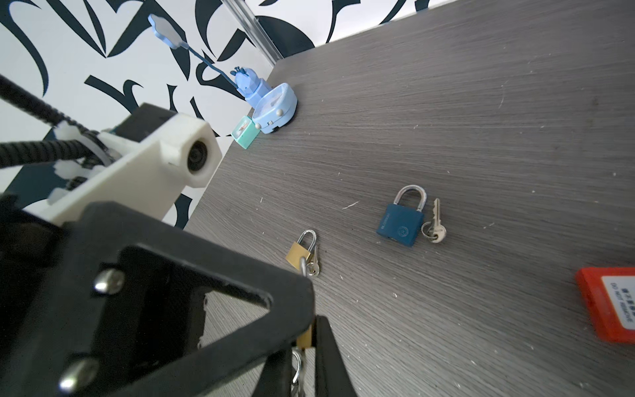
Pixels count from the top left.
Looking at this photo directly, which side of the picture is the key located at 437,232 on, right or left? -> Right
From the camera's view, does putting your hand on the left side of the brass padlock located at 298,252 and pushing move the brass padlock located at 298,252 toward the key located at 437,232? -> Yes
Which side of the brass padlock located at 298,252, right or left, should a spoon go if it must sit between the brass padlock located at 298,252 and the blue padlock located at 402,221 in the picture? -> Right
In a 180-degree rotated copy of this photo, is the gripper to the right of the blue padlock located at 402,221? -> Yes
